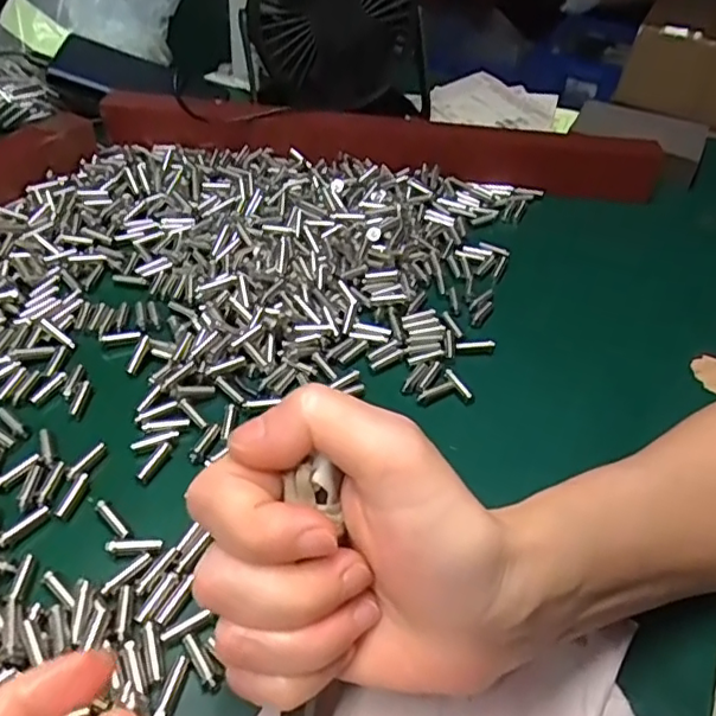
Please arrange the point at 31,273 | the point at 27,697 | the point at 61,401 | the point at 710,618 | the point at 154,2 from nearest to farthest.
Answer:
the point at 27,697, the point at 710,618, the point at 61,401, the point at 31,273, the point at 154,2

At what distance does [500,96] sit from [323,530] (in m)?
0.507

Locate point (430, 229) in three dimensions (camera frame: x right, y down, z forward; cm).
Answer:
(4.7, -8.2, 42.5)

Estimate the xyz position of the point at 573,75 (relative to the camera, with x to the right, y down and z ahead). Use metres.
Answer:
(0.615, -0.808, 1.900)

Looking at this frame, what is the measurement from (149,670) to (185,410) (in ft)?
0.388

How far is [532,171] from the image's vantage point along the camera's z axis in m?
0.475

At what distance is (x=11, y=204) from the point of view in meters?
0.412

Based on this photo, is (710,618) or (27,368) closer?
(710,618)

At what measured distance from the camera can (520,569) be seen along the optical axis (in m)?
0.180

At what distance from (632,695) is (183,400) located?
0.217 metres

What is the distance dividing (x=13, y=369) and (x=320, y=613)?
0.740ft

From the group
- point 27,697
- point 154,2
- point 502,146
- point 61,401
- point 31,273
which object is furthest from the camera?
point 154,2

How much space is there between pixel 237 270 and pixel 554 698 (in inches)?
10.17

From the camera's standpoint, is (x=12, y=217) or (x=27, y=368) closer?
(x=27, y=368)

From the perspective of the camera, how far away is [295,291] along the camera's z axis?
360mm

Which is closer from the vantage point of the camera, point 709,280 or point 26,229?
point 26,229

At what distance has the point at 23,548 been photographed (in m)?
0.258

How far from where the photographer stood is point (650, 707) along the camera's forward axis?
0.740 feet

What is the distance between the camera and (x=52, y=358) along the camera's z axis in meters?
0.330

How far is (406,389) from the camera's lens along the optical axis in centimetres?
32.9

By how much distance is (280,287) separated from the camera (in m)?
0.365

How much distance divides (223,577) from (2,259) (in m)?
0.296

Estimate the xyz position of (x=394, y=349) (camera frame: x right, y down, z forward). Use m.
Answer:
(0.019, -0.005, 0.346)
